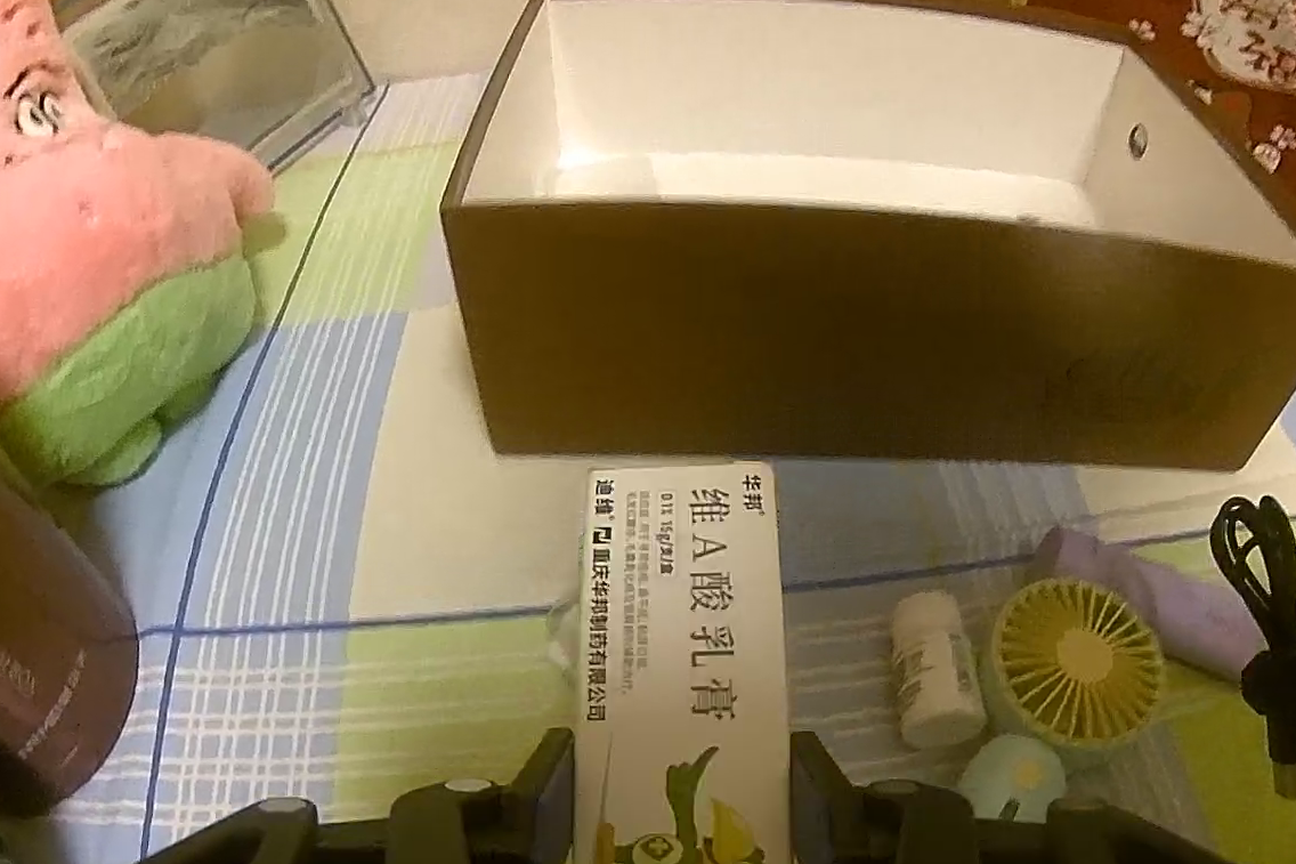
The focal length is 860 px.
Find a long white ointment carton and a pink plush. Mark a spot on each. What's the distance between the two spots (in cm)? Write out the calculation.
Long white ointment carton: pixel (685, 661), depth ≈ 14.6 cm
Pink plush: pixel (78, 263), depth ≈ 24.6 cm
Difference in the image plane ≈ 25.7 cm
Depth difference = 24.6 - 14.6 = 10.0 cm
Straight-line distance = sqrt(difference in the image plane^2 + depth difference^2) = sqrt(25.7^2 + 10.0^2) = 27.6 cm
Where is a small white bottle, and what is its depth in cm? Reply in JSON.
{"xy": [928, 669], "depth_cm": 26.2}
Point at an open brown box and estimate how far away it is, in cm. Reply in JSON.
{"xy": [890, 368], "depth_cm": 29.4}
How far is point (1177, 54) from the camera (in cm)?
38.4
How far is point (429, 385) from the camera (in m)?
0.359
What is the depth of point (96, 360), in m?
0.265
